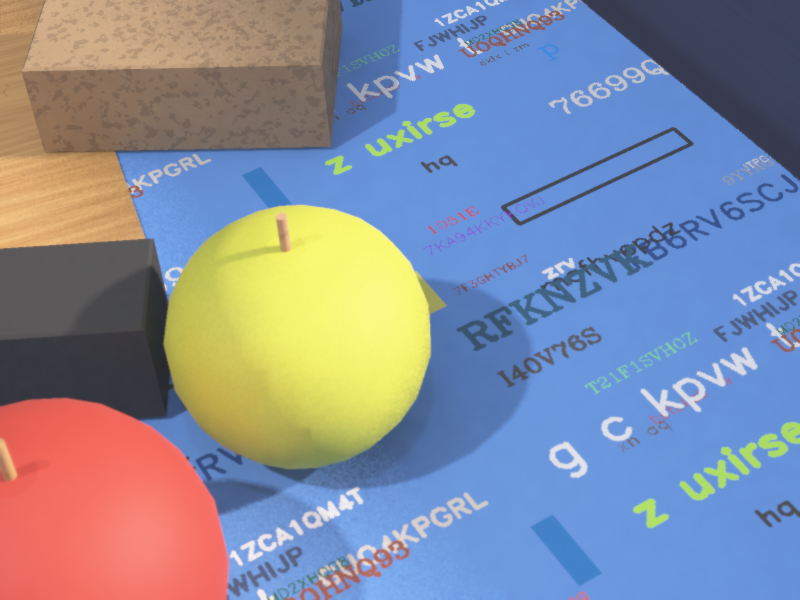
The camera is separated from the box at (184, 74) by 450 millimeters.
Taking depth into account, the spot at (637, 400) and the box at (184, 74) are 163 millimeters apart.
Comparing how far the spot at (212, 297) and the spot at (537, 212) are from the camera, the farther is the spot at (537, 212).
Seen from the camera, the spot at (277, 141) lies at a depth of 467 millimeters.
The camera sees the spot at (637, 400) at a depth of 396 millimeters.
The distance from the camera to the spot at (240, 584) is 364 millimeters.
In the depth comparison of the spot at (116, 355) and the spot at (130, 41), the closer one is the spot at (116, 355).
